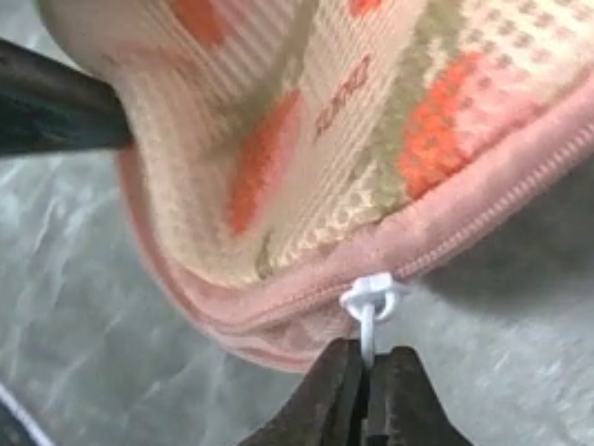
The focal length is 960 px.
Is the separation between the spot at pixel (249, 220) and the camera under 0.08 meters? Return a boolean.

false

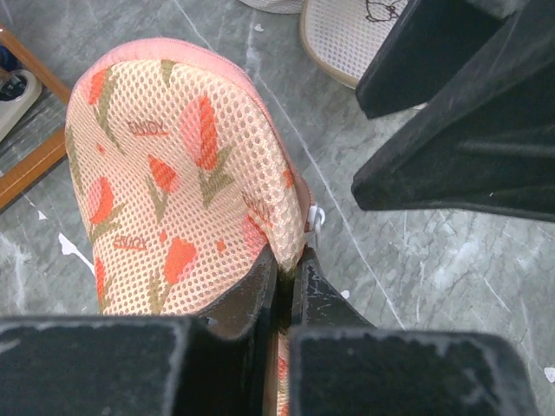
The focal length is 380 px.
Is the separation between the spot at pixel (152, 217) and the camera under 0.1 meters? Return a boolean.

false

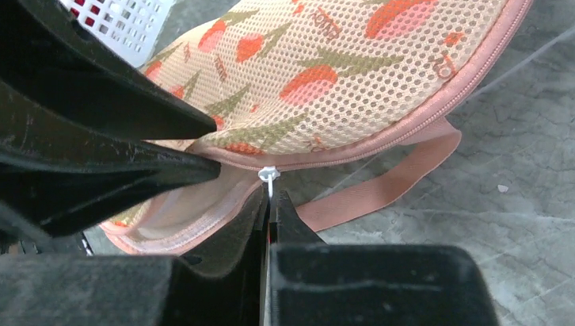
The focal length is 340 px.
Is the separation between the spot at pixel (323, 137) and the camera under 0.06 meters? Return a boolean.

false

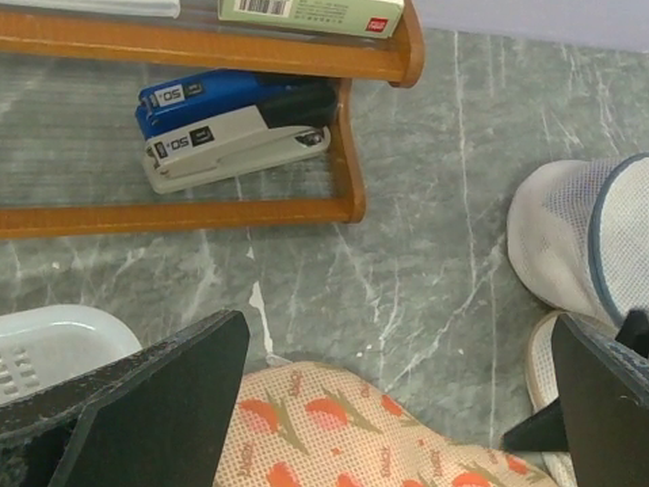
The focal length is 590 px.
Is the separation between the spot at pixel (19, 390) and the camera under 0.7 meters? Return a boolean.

true

